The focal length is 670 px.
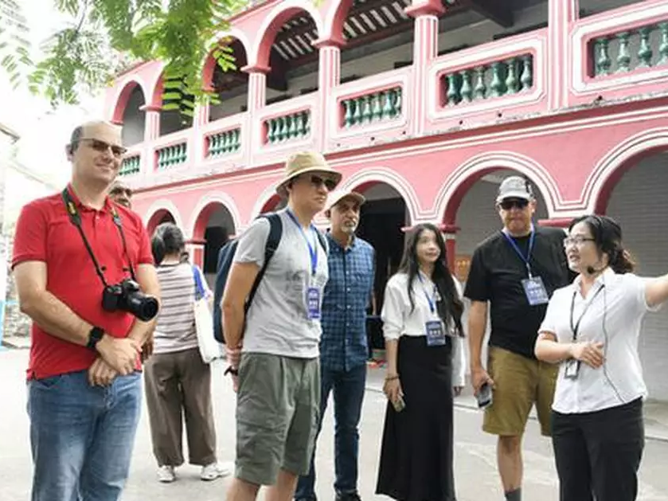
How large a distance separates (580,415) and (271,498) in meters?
1.36

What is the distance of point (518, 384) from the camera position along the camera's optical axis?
11.8 feet

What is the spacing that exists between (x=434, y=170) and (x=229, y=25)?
650cm

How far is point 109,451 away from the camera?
92.4 inches

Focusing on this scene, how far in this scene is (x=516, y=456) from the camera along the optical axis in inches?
145

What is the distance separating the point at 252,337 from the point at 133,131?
537 inches

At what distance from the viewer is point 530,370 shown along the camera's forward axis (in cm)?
362

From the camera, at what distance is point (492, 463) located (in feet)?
17.4

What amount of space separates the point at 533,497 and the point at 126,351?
3.23 meters

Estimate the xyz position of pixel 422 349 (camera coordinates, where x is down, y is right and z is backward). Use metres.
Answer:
(0.55, 0.49, -3.78)

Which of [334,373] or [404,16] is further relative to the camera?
[404,16]

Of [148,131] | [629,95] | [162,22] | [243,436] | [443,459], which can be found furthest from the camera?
[148,131]

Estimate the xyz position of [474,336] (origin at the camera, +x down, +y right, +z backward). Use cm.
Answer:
(48, 79, -383)

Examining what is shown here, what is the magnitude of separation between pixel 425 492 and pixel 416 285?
1124 millimetres

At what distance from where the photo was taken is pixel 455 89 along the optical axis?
830cm

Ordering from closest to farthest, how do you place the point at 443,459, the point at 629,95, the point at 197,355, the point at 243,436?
the point at 243,436 → the point at 443,459 → the point at 197,355 → the point at 629,95

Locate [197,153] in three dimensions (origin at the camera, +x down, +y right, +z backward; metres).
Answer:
(-1.73, -2.44, -11.86)

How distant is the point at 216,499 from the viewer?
4062mm

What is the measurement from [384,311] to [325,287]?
369 mm

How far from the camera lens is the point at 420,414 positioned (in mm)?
3680

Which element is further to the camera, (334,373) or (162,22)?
(334,373)

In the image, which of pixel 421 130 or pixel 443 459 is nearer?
pixel 443 459

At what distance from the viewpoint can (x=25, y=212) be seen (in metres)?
2.20
